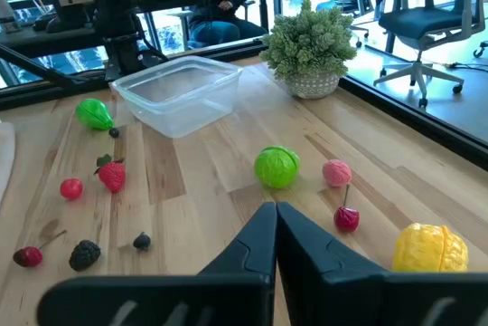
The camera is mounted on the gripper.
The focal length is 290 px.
Input: Pretend the robot grabs the yellow lemon and brings it to the strawberry @ 111,168. Does the gripper carry it left or right in the frame?
Output: Left
Input: Moving the pink ball @ 336,170 toward the yellow lemon: is that a move to the left or to the right in this view?
Output: Right
Input: To get the green ball @ 277,158 over to the strawberry @ 111,168, would it have to go right or left in the image?
Output: Left
Input: The yellow lemon is the target. Does the strawberry @ 111,168 need to go farther from the camera or closer to it to reach it? Answer with one word.
Output: Closer
Input: Take the yellow lemon as the reference point: in the frame, is the pink ball @ 336,170 up or down from it?
Output: Up
Input: The green ball @ 277,158 doesn't move, so does the yellow lemon have to travel farther from the camera or closer to the camera to get to it?
Output: Farther
Input: Judging by depth from the camera, is the pink ball @ 336,170 farther or closer than the yellow lemon?
Output: Farther
